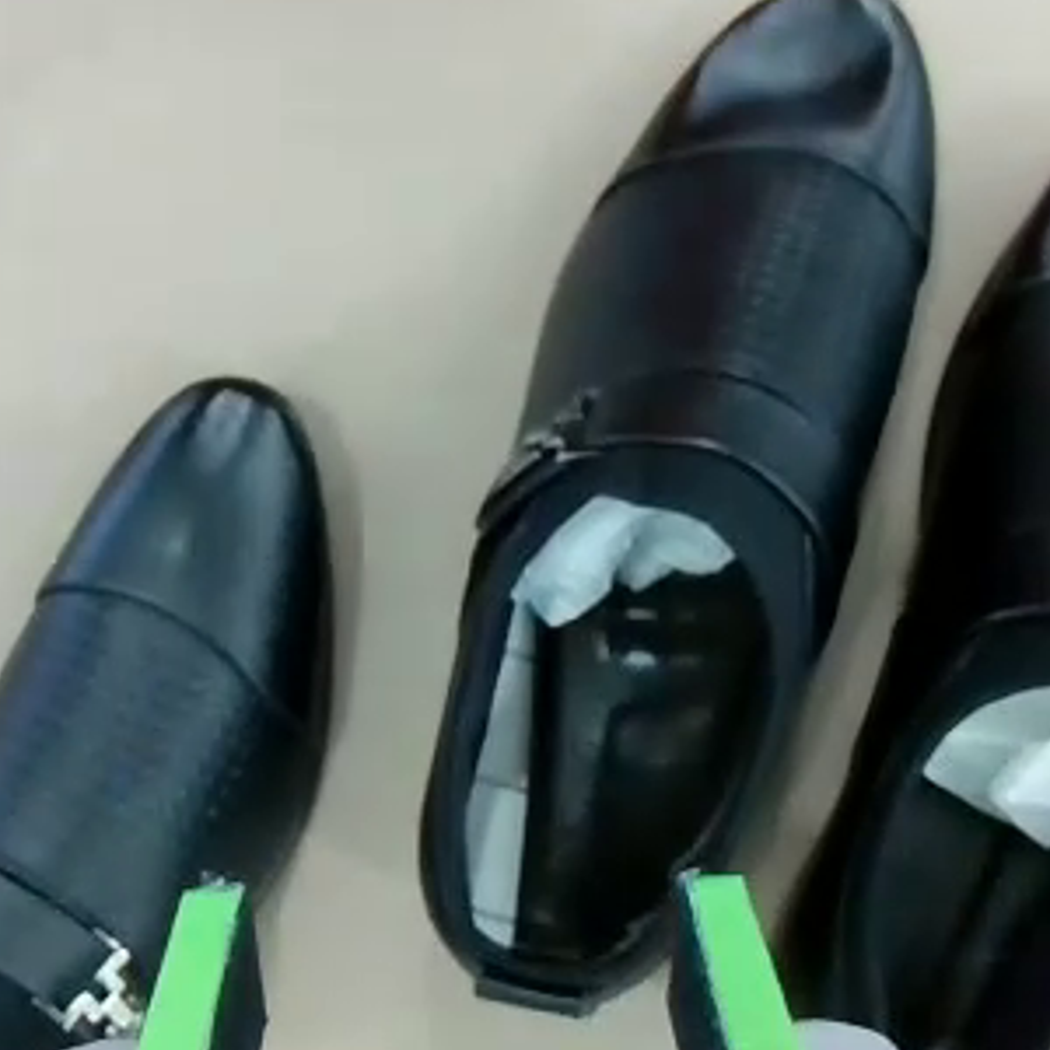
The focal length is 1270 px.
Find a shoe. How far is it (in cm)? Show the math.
Location: (624, 537)
Opposite edges: (518, 445), (851, 538)
Apparent size = √((851 - 518)² + (538 - 445)²) = 346 px
Physical size ≈ 7.3 cm
Depth = focal length · physical size / apparent size = 1270 · 7.3 / 346 = 26.8 cm
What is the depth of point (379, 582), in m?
0.351
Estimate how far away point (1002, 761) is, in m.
0.271
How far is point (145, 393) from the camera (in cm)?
36.1
